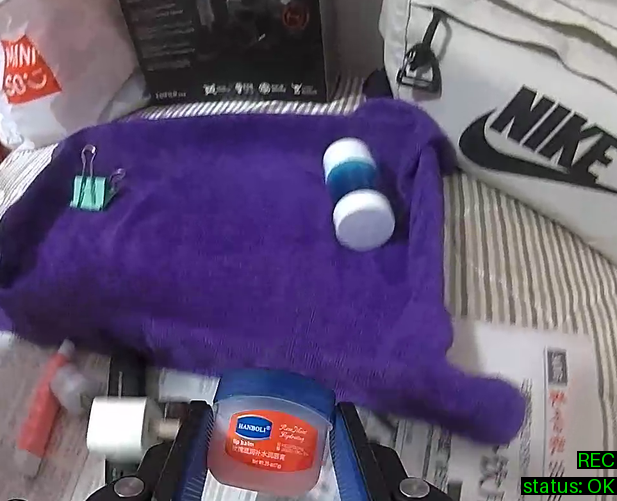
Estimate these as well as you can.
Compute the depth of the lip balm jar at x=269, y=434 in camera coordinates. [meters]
About 0.099 m
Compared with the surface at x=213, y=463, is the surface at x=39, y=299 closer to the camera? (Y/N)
N
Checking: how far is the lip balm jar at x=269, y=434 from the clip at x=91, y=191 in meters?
About 0.281 m
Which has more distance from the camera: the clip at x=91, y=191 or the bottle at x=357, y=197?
The clip
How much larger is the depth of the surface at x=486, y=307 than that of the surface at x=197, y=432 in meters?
About 0.127 m
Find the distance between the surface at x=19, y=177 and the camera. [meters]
About 0.378 m
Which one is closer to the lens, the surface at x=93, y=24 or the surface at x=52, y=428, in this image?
The surface at x=52, y=428
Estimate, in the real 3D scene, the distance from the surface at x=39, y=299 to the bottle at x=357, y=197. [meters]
About 0.203 m
